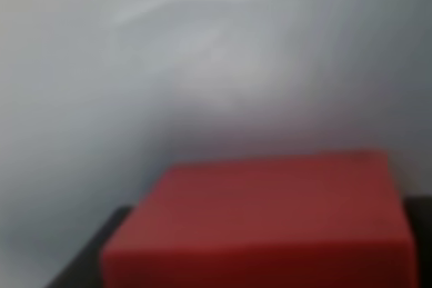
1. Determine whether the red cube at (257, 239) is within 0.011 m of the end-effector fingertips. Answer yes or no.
no
